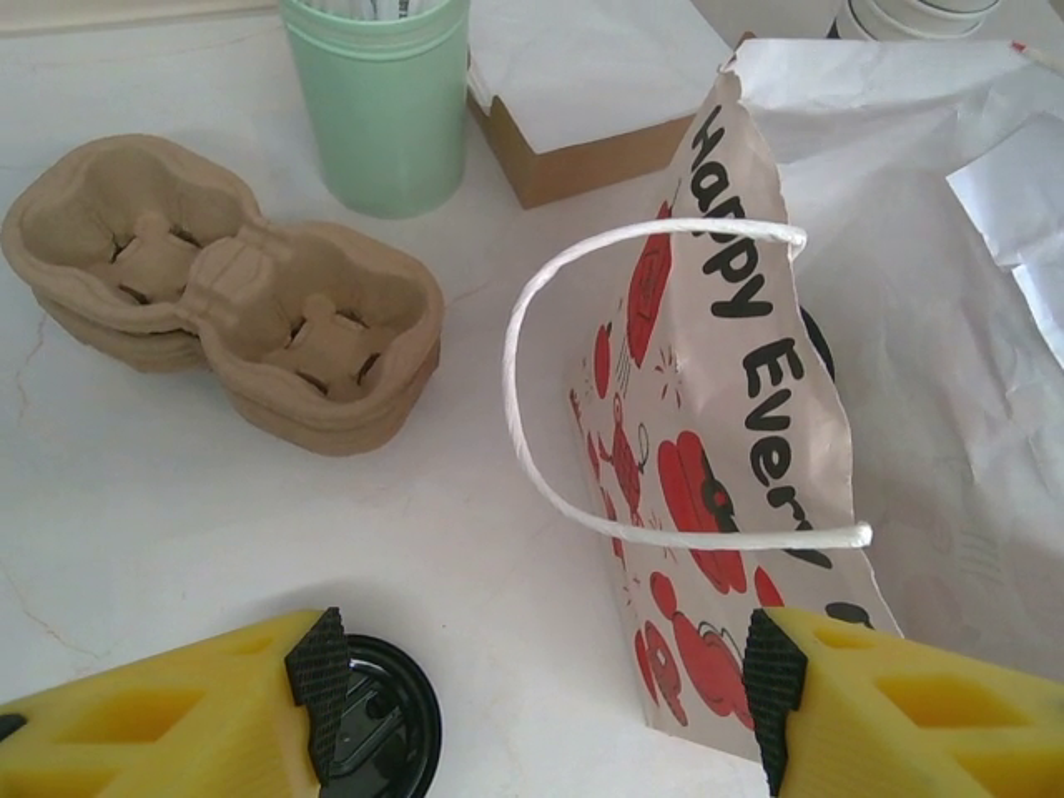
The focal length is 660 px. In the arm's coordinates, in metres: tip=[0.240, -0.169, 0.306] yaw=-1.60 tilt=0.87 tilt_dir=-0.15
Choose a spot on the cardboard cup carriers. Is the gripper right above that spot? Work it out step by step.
Cardboard cup carriers: pixel (225, 293)
Spot straight below the gripper: (467, 675)
Offset right in the image: about -0.130 m
Offset up in the image: about 0.173 m
Image right, in the arm's axes = (cos(yaw), sin(yaw)) = (cos(-1.60), sin(-1.60)) = (-0.029, -1.000)
Image up, in the arm's axes = (-sin(yaw), cos(yaw)) = (1.000, -0.029)
Move = offset right * image right + offset up * image up = -0.130 * (-0.029, -1.000) + 0.173 * (1.000, -0.029) = (0.177, 0.125) m
New position = tip + move = (0.240, -0.169) + (0.177, 0.125) = (0.417, -0.044) m
Length of the move = sqrt(0.177^2 + 0.125^2) = 0.217 m
Lined up (within 0.02 m)? 0.217 >= 0.02, so no
